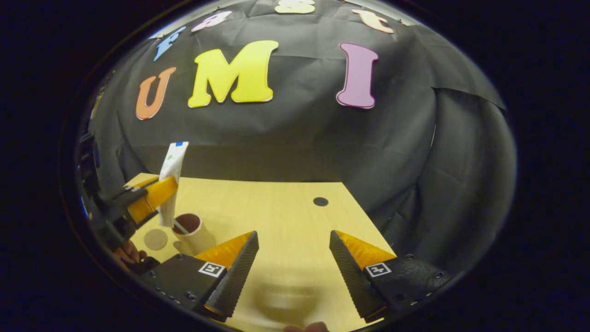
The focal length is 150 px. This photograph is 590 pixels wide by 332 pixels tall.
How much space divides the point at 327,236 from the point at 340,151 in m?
0.36

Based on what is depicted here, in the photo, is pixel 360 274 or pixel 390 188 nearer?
pixel 360 274

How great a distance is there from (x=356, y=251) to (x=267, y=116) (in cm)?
50.1

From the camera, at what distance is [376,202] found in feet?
2.18

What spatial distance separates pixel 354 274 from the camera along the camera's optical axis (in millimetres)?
70

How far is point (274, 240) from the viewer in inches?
13.47

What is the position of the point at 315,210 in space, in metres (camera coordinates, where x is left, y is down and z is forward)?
(-0.065, 0.151, 0.474)

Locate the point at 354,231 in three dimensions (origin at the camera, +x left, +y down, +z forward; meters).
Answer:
(-0.171, 0.206, 0.378)

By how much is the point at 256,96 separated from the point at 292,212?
46.2 cm

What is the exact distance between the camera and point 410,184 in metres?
0.58

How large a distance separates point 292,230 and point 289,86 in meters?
0.52

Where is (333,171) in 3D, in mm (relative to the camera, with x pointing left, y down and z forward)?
(-162, 7, 619)

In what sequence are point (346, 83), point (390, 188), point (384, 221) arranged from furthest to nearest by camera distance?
1. point (384, 221)
2. point (390, 188)
3. point (346, 83)

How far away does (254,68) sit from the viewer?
39.4 centimetres

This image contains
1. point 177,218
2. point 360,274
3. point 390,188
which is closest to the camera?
point 360,274

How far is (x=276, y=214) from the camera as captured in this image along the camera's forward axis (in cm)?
43.9

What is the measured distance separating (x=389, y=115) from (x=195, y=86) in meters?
0.79

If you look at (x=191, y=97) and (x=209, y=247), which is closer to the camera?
(x=209, y=247)

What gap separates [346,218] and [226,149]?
520 millimetres

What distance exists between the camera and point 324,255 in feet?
0.98

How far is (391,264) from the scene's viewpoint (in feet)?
0.20

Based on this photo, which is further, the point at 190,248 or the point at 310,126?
the point at 310,126

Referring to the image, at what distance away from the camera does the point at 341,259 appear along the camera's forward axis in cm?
10.0
